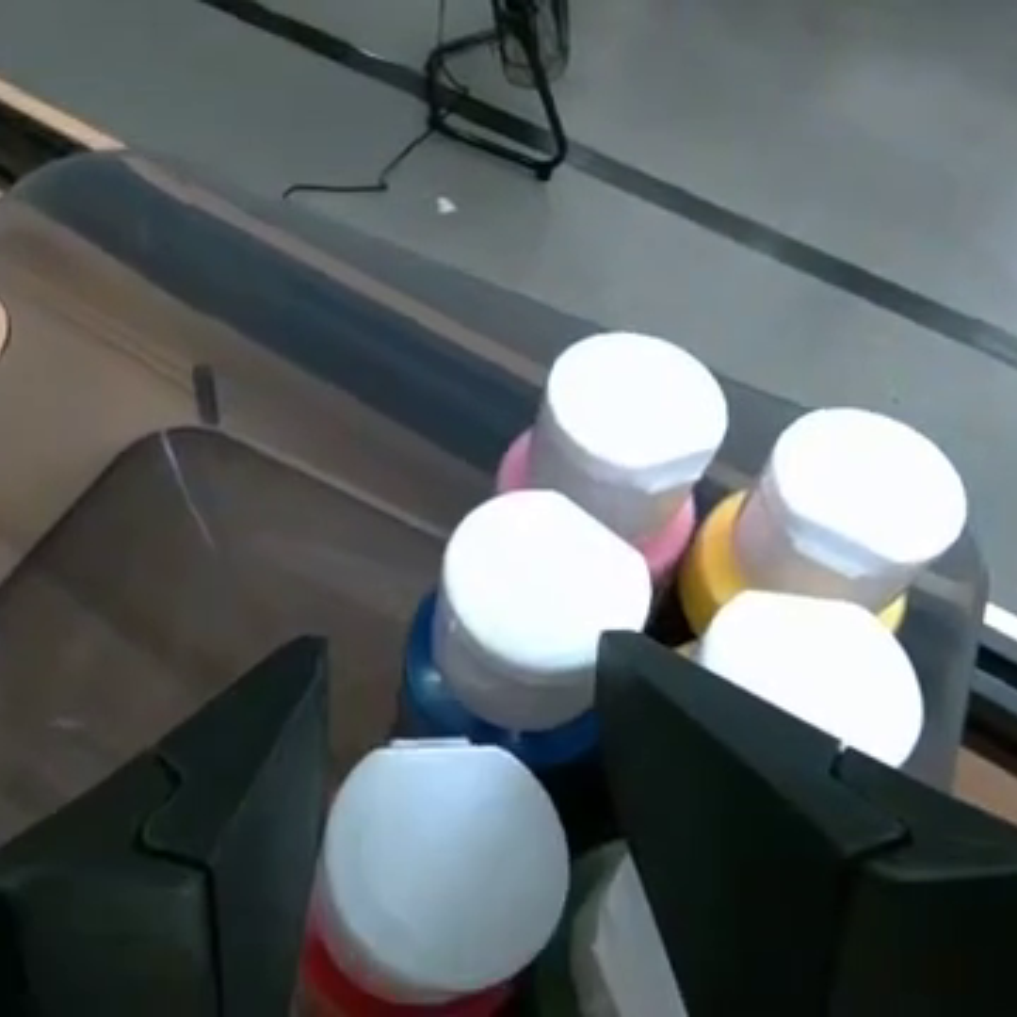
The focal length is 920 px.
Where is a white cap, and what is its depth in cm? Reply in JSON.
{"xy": [546, 580], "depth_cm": 11.4}
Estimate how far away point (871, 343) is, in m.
1.464
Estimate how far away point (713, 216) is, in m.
1.624
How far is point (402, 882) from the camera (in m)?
0.099
